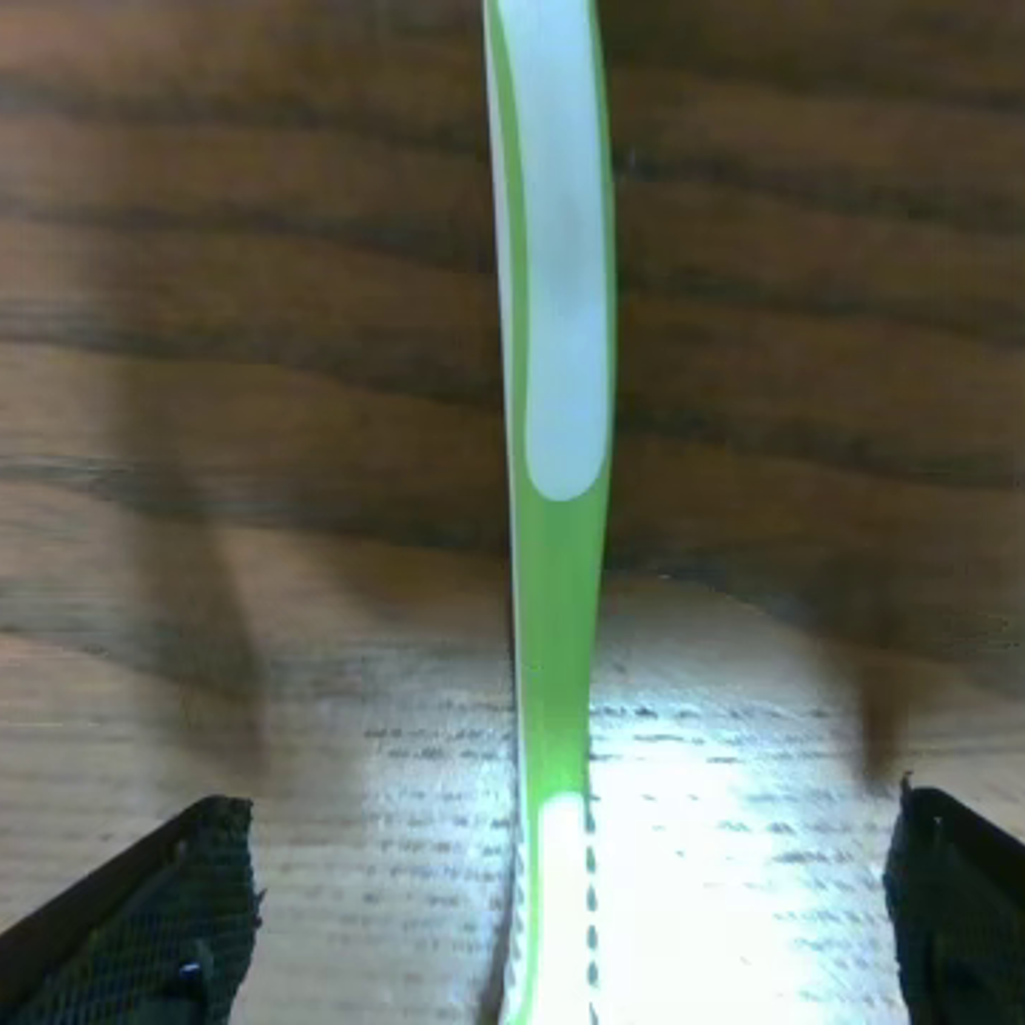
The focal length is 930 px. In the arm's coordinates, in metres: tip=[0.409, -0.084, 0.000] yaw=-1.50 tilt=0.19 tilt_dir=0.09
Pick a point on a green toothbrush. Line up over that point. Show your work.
Green toothbrush: at (548, 103)
Going straight down, the gripper lands at: (541, 841)
Error right in the picture ~ 0.000 m
Error up in the picture ~ 0.070 m
Picture right, in the arm's axes = (cos(yaw), sin(yaw)) = (cos(-1.50), sin(-1.50)) = (0.071, -0.997)
Picture up, in the arm's axes = (-sin(yaw), cos(yaw)) = (0.997, 0.071)
Move = error right * picture right + error up * picture up = 0.000 * (0.071, -0.997) + 0.070 * (0.997, 0.071) = (0.070, 0.005) m
Target = tip + move = (0.409, -0.084) + (0.070, 0.005) = (0.479, -0.079) m
Length of the move = sqrt(0.070**2 + 0.005**2) = 0.070 m
Already lined up (within 0.02 m)? 0.070 >= 0.02, so no
